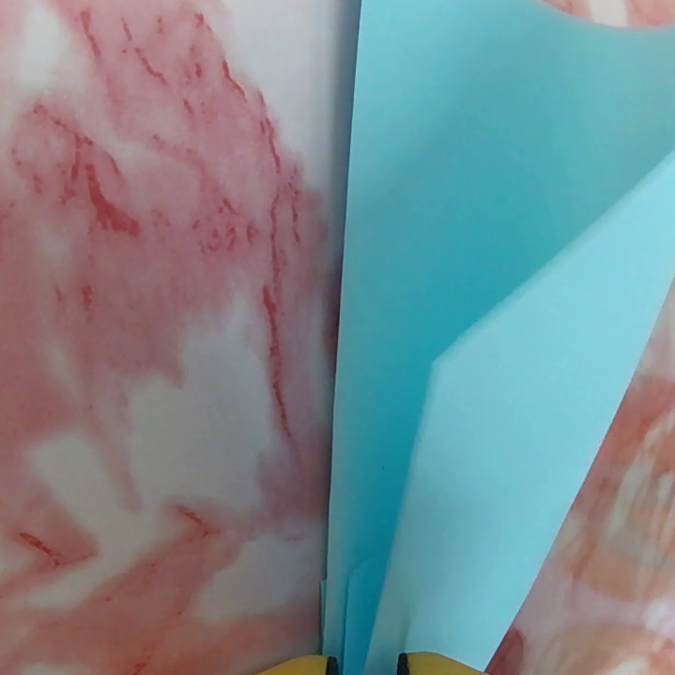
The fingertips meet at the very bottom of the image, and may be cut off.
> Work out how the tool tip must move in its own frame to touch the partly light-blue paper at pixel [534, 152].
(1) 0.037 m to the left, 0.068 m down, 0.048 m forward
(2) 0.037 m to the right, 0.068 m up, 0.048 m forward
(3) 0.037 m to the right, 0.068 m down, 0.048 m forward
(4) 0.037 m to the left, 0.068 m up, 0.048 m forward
(2)
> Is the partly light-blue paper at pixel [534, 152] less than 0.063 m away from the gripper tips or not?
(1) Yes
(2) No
(2)
